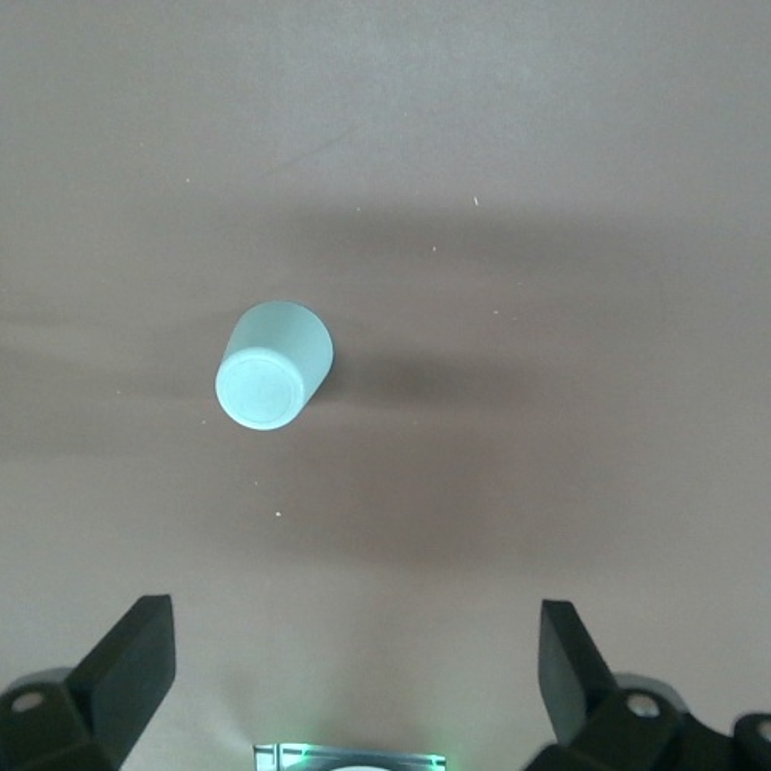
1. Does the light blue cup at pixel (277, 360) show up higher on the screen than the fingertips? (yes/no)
Yes.
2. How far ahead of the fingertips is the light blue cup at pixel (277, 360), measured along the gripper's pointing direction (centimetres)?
Around 22.8 cm to go.
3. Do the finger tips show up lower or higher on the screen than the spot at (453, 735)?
The finger tips are higher in the image.
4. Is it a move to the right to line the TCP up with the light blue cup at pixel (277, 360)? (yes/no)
No
